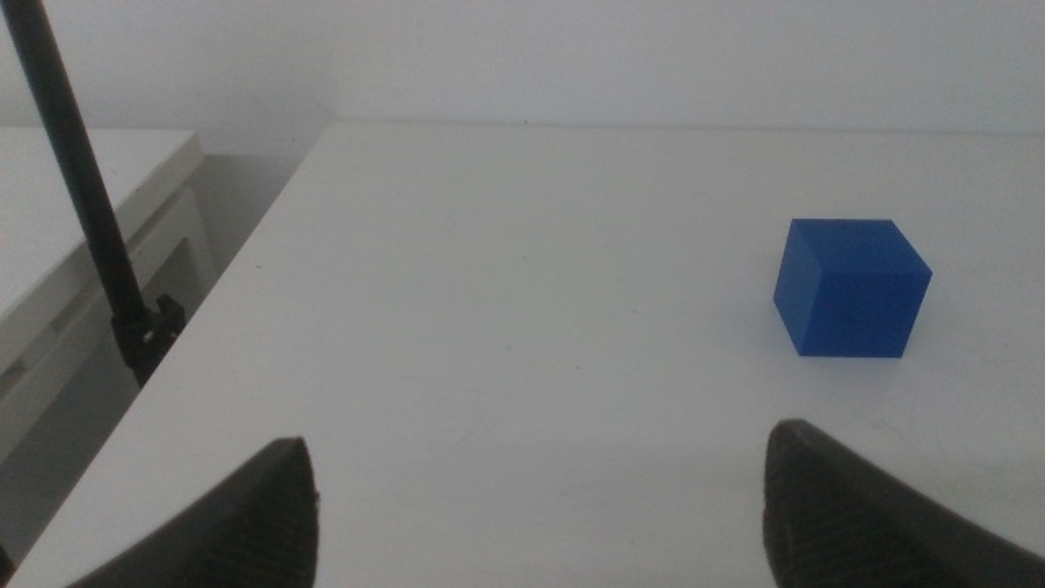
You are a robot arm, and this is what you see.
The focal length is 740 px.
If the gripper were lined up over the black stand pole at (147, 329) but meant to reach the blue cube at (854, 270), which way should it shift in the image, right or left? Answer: Right.
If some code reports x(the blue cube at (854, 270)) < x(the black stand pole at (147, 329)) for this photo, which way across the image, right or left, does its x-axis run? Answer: Left.
